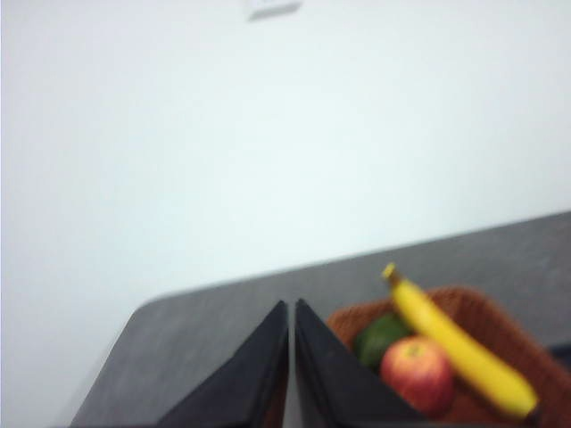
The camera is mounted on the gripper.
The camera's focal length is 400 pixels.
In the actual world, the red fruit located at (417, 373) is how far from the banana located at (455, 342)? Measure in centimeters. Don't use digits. eight centimetres
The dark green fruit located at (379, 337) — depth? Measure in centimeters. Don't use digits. forty-four centimetres
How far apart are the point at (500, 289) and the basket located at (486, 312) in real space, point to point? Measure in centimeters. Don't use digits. seventeen centimetres
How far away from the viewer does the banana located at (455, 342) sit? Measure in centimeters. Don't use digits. forty-two centimetres
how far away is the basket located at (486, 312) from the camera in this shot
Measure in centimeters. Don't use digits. forty-six centimetres
